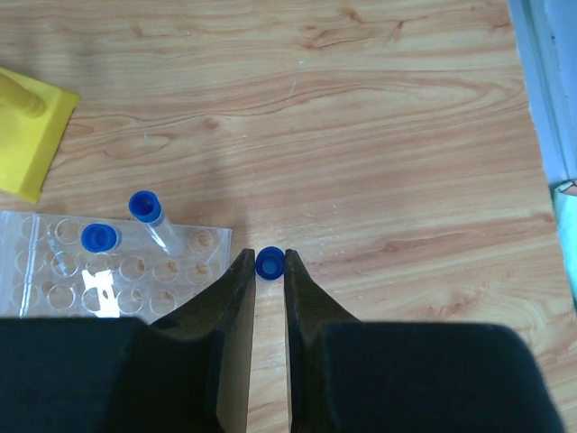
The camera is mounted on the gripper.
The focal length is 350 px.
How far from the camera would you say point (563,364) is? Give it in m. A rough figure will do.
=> 0.28 m.
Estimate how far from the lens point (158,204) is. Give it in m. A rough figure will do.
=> 0.16 m.
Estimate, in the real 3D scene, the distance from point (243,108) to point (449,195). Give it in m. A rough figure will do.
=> 0.17 m.
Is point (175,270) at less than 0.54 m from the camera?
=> Yep.
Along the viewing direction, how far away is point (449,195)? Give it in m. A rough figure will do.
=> 0.27 m.
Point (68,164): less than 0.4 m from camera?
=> Yep.
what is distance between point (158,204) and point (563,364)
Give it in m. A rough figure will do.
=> 0.33 m.
